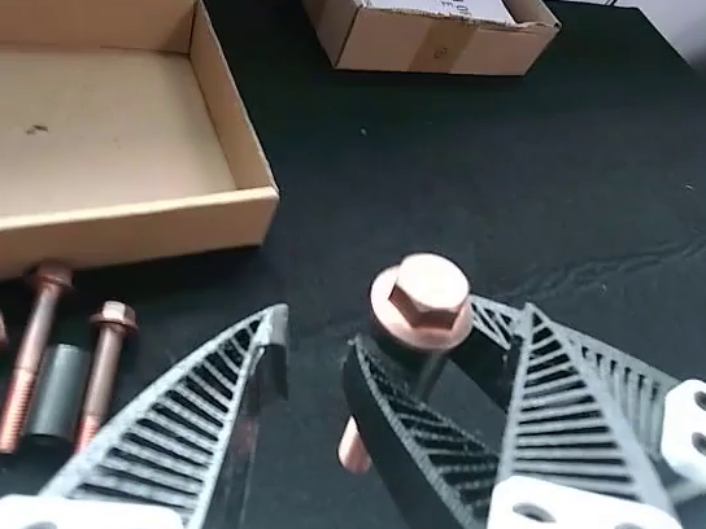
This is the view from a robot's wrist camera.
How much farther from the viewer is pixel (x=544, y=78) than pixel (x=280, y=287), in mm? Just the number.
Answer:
151
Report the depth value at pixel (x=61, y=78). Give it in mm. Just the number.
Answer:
311
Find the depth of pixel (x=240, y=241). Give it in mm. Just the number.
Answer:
289
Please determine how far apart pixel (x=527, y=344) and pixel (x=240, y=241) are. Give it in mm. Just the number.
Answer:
197
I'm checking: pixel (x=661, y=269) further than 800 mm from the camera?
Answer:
No
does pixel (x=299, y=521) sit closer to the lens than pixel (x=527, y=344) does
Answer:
No
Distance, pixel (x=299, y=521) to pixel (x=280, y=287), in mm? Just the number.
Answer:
105
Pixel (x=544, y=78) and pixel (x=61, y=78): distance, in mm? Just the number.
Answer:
324
